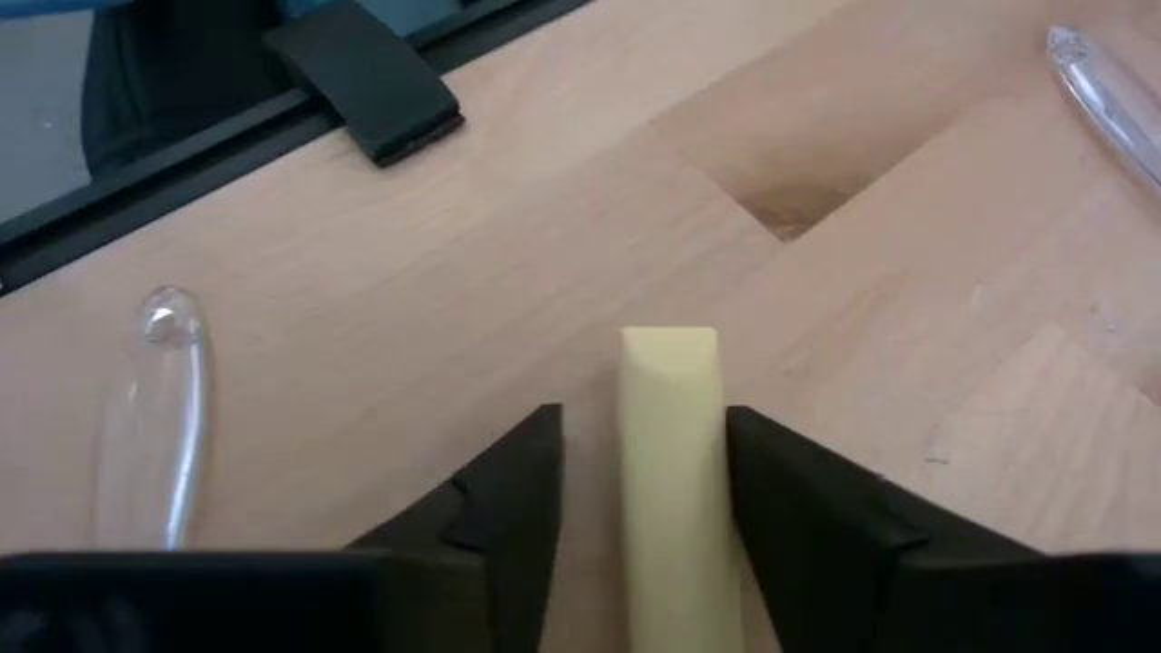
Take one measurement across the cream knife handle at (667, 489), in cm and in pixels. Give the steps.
Physical size ≈ 1.6 cm
Edges: (622, 492), (729, 487)
Size in the image = √((729 − 622)² + (492 − 487)²) = 107 px
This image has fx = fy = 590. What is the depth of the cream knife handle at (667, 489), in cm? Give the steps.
Depth = focal length × physical size ÷ size in the image = 590 × 1.6 ÷ 107 = 8.8 cm
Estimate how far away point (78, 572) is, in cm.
3.4
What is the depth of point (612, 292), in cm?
11.4
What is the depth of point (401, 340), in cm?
10.8
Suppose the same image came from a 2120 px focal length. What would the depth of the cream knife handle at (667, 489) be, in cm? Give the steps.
Depth = focal length × physical size ÷ size in the image = 2120 × 1.6 ÷ 107 = 31.7 cm
